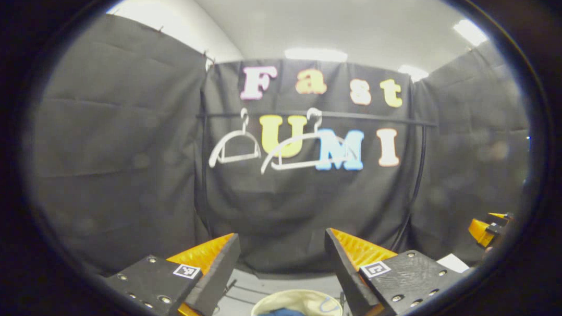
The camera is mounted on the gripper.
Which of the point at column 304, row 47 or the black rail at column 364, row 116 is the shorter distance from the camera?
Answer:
the black rail at column 364, row 116
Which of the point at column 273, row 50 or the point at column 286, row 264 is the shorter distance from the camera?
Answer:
the point at column 286, row 264
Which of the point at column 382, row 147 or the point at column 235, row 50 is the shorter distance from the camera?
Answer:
the point at column 382, row 147
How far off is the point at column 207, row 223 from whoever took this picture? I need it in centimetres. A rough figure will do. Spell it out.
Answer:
one hundred twelve centimetres
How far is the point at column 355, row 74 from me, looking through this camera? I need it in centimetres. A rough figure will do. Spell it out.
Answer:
one hundred eight centimetres
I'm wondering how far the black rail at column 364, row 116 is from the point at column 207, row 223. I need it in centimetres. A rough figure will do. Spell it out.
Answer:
one hundred fifty centimetres
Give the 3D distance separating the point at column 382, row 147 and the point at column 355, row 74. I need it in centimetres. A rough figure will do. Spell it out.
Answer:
sixty-nine centimetres
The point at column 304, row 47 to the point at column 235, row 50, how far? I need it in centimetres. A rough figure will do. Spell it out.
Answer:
one hundred twenty-eight centimetres
